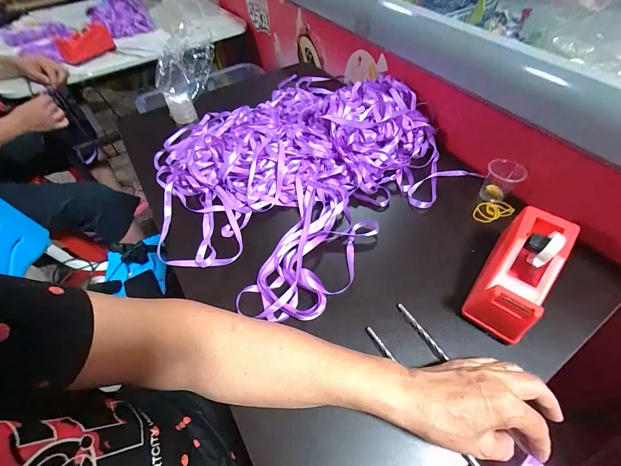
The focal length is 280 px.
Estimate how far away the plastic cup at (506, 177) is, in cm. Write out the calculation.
Edges: (485, 177), (527, 177)
True size ~ 6.5 cm
Size in pixels = 527 - 485 = 42 px
Distance = focal length * true size / size in pixels = 280 * 6.5 / 42 = 43.3 cm
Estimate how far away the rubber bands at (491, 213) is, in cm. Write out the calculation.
Edges: (472, 212), (514, 212)
True size ~ 6.4 cm
Size in pixels = 514 - 472 = 42 px
Distance = focal length * true size / size in pixels = 280 * 6.4 / 42 = 42.7 cm
